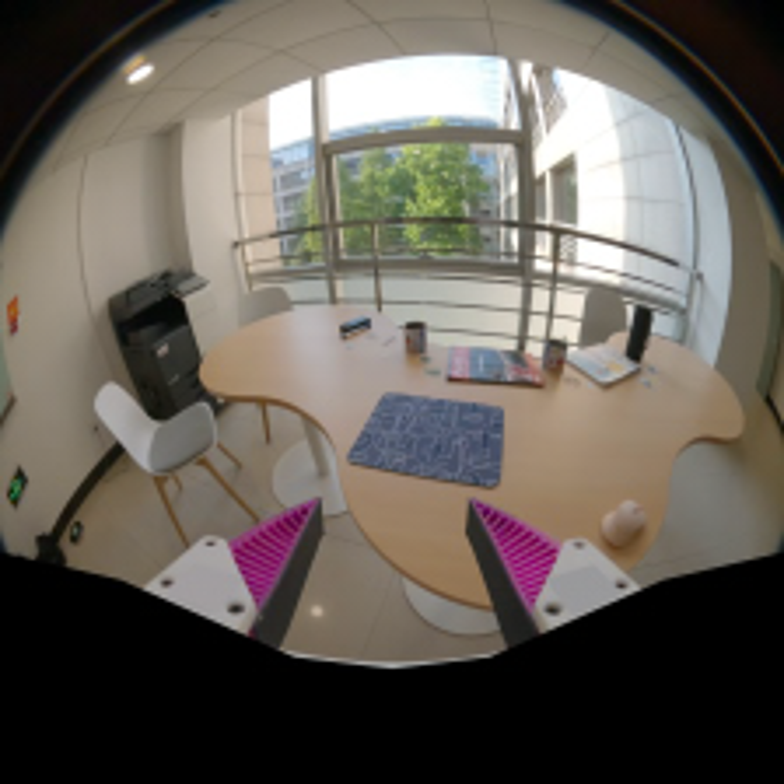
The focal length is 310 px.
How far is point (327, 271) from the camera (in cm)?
235.5
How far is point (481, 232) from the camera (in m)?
1.890
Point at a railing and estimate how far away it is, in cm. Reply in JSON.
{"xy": [421, 246], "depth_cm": 207.2}
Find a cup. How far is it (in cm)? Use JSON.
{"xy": [414, 341], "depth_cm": 95.8}
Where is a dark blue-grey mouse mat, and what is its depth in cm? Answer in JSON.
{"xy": [428, 439], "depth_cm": 63.4}
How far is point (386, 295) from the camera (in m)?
2.345
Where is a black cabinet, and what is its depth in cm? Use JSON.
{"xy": [159, 344], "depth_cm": 141.3}
